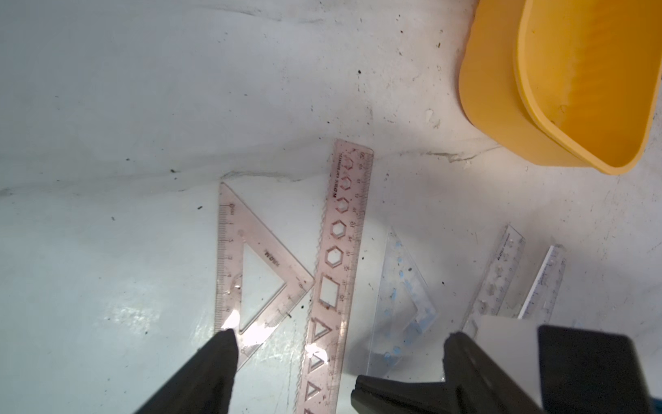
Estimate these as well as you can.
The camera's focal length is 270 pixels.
**Question:** Let me know the depth of the set square at (231,256). In inches, please. Leave out the unit.
**Answer:** 6.7

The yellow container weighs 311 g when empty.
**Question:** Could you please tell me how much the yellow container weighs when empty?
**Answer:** 311 g

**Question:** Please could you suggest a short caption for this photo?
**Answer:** Drawing tools beneath a robot gripper

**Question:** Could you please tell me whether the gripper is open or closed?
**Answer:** The gripper is open, with its dark fingers spread apart.

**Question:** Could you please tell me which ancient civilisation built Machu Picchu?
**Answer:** Machu Picchu was built by the Inca civilisation.

**Question:** How far away does the stencil ruler at (342,247) sit from the point where this was shot (inches)? Leave out the unit.
**Answer:** 7.7

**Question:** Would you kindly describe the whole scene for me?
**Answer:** Several see-through drawing tools, some pinkish and some colourless, lie on a pale, scuffed surface. A yellow plastic container sits in the upper right corner. Dark gripper fingers reach in from the bottom edge.

